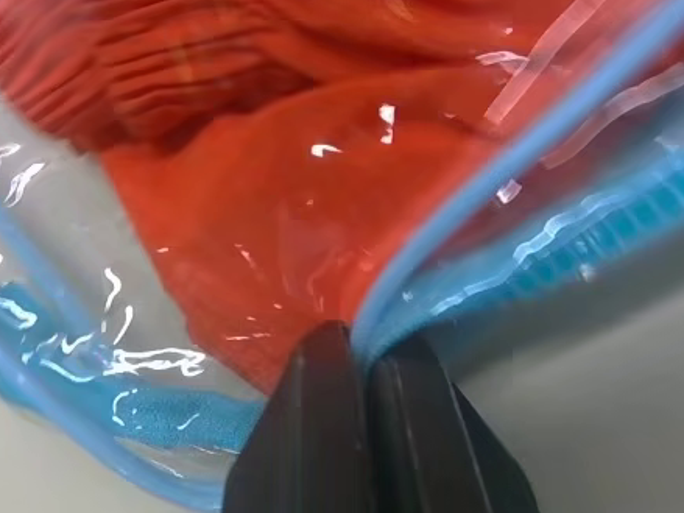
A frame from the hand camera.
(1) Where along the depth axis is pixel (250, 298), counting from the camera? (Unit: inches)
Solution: Approximately 4.0 in.
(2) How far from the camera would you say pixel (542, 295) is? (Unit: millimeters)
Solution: Approximately 85 mm.
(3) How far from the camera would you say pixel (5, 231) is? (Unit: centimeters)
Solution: Approximately 13.1 cm.
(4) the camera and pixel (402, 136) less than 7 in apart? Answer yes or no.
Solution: Yes.
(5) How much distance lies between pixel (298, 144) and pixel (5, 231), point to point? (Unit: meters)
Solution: Approximately 0.075 m.
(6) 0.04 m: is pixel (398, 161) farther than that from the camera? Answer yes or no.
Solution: Yes.
